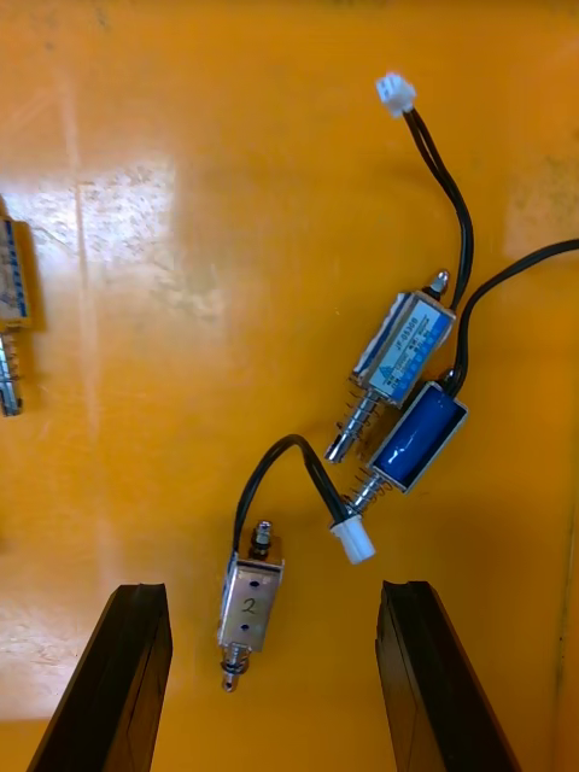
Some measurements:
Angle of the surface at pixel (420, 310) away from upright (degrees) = 86
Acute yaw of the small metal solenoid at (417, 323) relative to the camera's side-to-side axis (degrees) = 59
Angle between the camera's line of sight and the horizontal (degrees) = 78
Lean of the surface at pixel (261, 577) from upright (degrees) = 85
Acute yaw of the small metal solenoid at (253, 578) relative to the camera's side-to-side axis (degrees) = 77
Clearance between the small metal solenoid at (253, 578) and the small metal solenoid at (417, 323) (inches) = 1.0
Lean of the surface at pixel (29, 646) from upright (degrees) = 90
